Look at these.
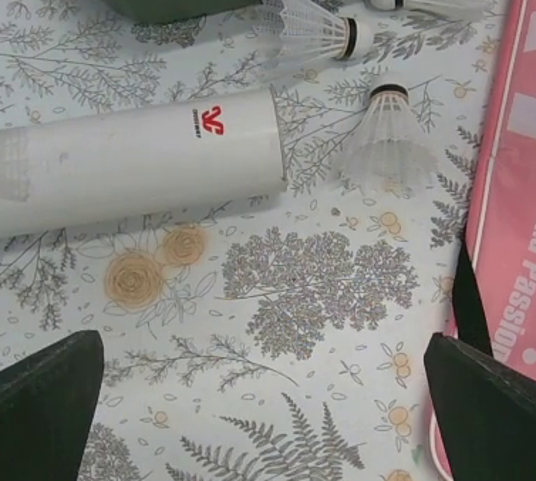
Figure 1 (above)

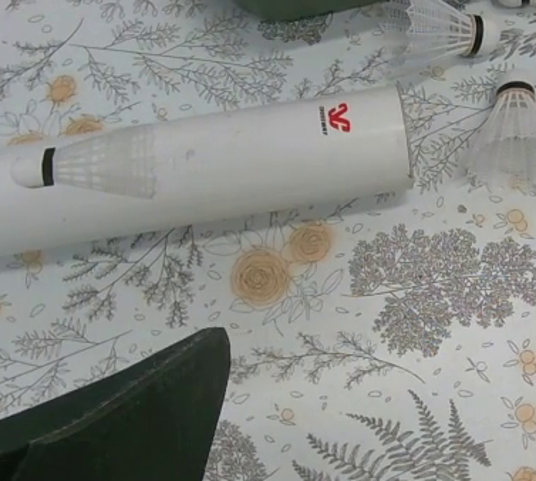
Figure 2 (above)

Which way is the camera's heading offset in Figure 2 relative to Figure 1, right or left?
Left.
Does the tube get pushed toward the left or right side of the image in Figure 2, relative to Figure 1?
Right.
